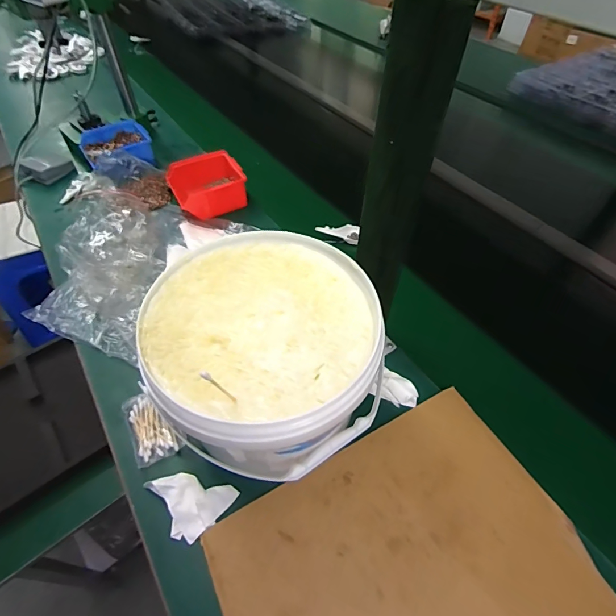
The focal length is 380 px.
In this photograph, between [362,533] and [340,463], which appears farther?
[340,463]

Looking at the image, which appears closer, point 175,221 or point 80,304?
point 80,304

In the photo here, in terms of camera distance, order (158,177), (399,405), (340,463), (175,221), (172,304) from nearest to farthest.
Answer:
(172,304) < (340,463) < (399,405) < (175,221) < (158,177)

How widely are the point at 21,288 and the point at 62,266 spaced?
0.782 m

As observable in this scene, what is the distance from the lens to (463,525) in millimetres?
404

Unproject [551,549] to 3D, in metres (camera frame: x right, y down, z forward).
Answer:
(0.252, 0.250, 0.389)

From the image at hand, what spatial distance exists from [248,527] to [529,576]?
11.34 inches

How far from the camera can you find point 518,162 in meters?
2.358

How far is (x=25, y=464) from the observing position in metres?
0.653

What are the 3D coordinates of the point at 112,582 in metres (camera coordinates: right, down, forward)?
(-0.512, 0.721, 0.986)

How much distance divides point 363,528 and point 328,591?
6.7 centimetres

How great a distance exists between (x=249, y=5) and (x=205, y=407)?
7.183ft

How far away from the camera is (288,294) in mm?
394

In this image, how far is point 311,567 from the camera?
1.236ft

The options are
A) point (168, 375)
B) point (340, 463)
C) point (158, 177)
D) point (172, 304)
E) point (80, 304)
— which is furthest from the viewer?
point (158, 177)

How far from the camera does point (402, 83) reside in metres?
0.295

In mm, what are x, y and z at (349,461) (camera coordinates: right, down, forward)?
(50, 182, 445)

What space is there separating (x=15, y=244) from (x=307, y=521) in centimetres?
121.7

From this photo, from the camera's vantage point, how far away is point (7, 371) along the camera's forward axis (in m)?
0.771

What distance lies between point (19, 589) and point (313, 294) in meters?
1.225

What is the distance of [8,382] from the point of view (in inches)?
29.78

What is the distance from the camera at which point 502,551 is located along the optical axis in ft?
1.276
